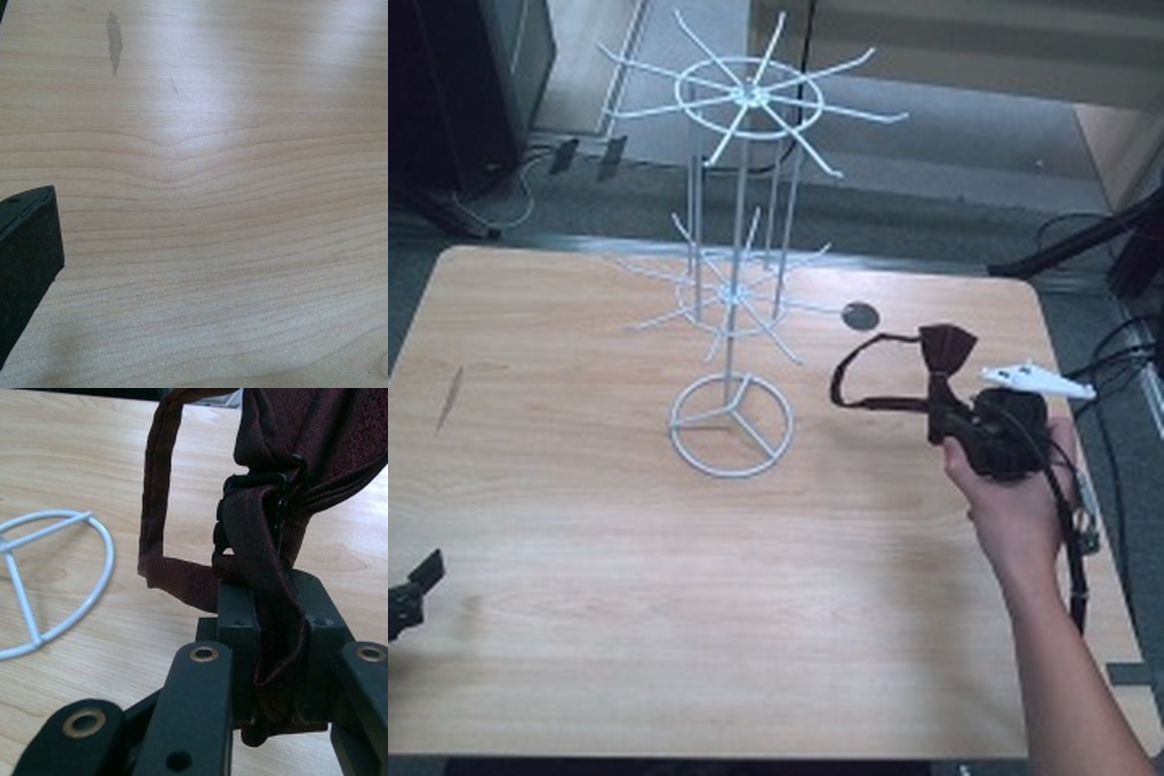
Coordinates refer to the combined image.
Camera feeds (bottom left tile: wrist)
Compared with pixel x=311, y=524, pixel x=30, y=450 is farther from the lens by 0.133 m.
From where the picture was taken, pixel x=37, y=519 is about 0.322 m away.
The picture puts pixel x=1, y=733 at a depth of 0.216 m.
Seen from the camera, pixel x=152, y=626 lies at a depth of 0.238 m.
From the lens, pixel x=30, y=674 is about 0.235 m away.
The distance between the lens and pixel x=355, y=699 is 0.063 m.
